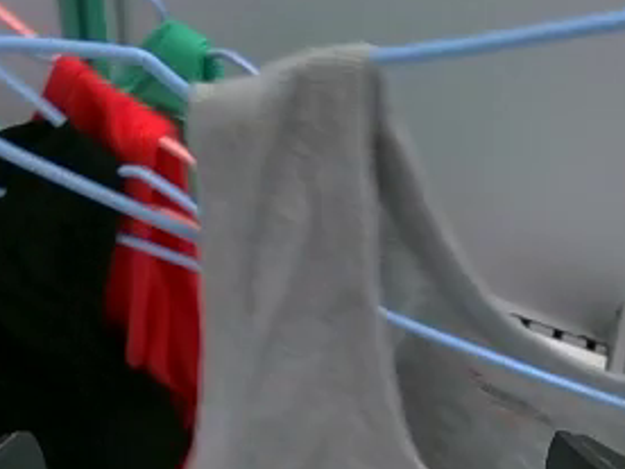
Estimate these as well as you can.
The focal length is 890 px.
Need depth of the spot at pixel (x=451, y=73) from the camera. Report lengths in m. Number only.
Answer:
0.681
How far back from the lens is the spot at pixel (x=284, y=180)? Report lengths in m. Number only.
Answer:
0.232
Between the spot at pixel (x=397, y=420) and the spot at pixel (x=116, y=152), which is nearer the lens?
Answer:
spot at pixel (x=397, y=420)
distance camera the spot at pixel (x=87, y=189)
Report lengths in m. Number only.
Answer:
0.362
